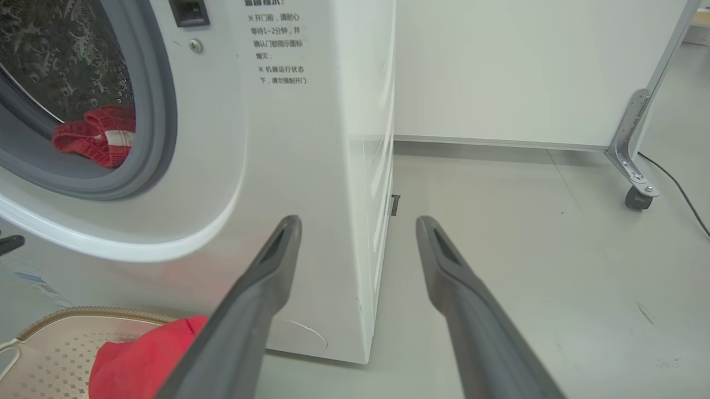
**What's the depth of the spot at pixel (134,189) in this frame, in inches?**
10.5

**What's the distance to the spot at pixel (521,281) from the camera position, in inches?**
20.4

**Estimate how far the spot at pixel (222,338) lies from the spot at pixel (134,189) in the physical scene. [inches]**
10.8

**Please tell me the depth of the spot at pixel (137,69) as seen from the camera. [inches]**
7.7

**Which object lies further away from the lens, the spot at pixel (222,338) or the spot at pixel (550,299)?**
spot at pixel (550,299)

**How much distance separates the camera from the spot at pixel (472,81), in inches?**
26.6

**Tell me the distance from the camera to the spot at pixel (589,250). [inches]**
22.2

